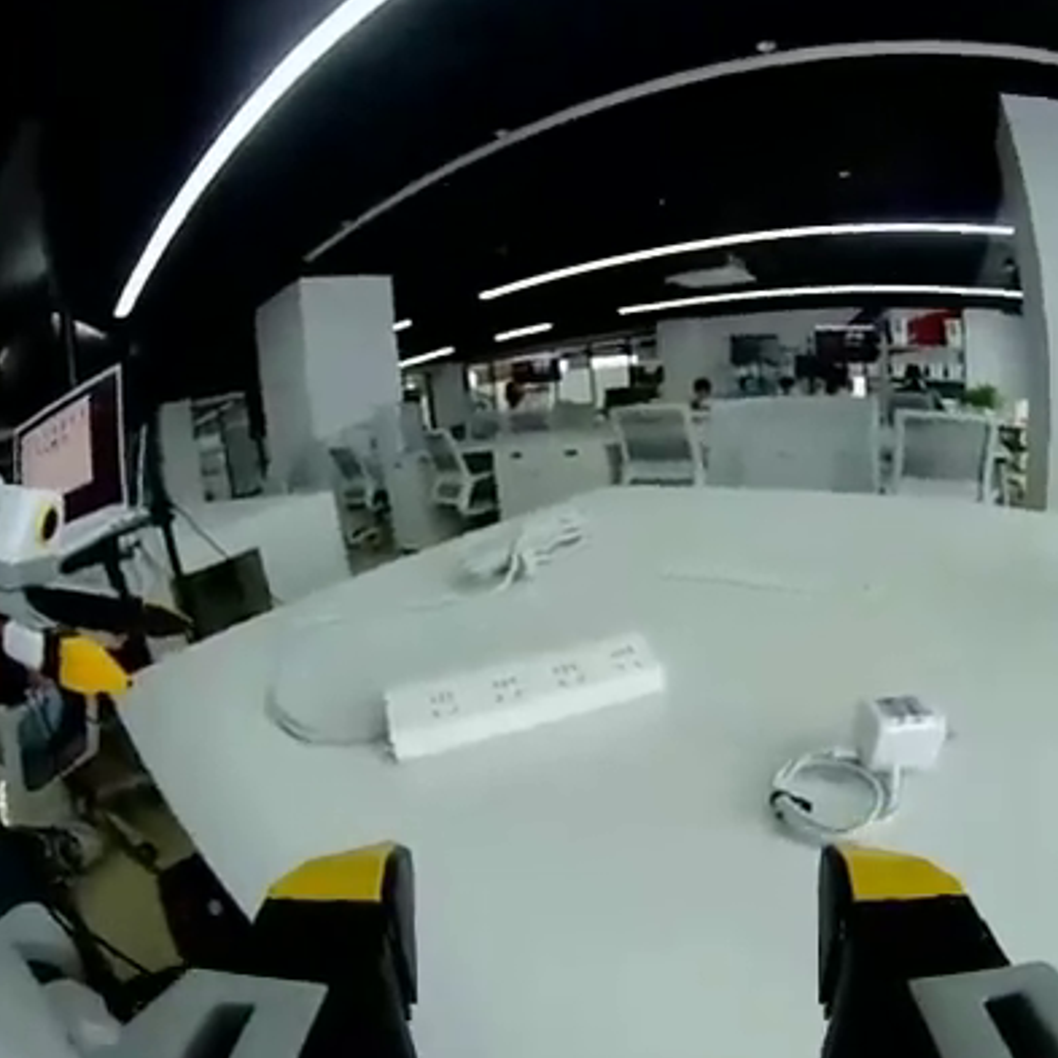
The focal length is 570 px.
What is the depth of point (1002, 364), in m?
4.078
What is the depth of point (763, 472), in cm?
142.0
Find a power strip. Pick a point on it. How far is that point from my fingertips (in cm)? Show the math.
Where the fingertips would meet: at (663, 844), depth ≈ 12.8 cm
Power strip: at (529, 693), depth ≈ 38.9 cm
Forward = object depth - fingertip depth = 38.9 - 12.8 = 26.1 cm
Right of the fingertips ≈ -7.2 cm
Down from the fingertips ≈ 0.1 cm
Distance = √(forward² + right² + down²) = √(26.1² + (-7.2)² + 0.1²) = 27.1 cm
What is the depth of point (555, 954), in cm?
21.2
